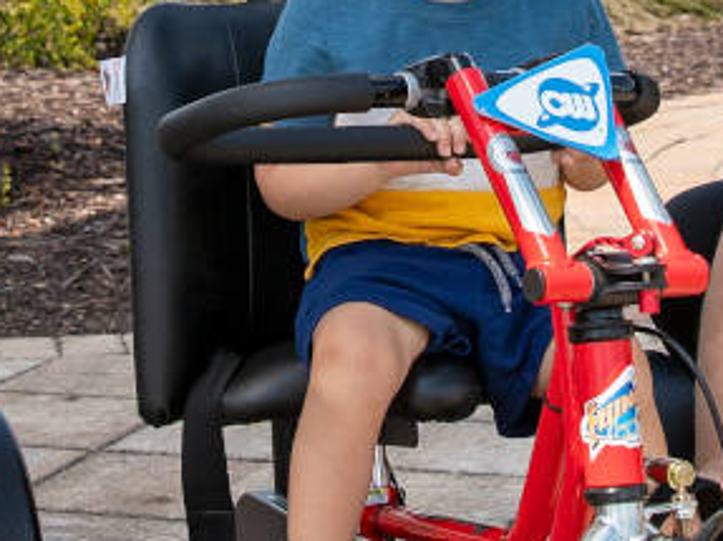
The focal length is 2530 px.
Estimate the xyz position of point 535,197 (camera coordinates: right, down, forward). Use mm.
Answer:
(159, -67, 2317)

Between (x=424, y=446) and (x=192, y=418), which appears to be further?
(x=424, y=446)

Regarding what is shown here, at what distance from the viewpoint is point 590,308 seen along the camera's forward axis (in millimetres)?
2328

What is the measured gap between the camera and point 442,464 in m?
4.62

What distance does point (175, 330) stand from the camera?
3.14 metres

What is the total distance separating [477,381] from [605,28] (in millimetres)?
486

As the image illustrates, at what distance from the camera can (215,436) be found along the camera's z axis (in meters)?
3.16

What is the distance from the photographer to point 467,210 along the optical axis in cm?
296

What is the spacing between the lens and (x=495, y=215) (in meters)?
2.97

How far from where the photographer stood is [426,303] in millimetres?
2865

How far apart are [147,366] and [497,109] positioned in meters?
0.93

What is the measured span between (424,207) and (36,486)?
1804mm

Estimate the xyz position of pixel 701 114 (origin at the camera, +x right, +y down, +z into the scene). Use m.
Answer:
(1.14, -0.52, 8.41)

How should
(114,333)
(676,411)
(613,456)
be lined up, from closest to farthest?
(613,456), (676,411), (114,333)

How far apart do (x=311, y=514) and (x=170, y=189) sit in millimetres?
495

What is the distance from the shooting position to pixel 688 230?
352 centimetres

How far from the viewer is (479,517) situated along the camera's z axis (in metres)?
4.27

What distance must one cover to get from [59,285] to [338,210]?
3612 millimetres

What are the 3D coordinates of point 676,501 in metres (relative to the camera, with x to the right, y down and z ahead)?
(0.30, 0.22, 2.36)

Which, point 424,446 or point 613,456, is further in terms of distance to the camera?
point 424,446

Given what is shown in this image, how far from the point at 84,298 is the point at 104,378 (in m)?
0.93

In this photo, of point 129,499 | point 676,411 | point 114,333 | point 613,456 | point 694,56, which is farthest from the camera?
point 694,56

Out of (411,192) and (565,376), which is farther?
(411,192)
